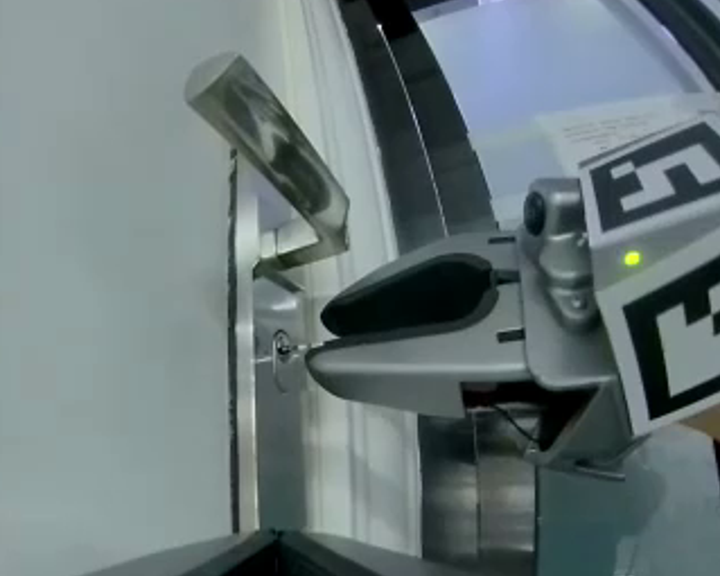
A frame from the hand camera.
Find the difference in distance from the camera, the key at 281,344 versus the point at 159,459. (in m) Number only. 0.090
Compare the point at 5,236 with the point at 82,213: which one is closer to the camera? point at 5,236
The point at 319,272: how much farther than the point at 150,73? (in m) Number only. 0.108
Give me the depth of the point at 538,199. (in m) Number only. 0.140
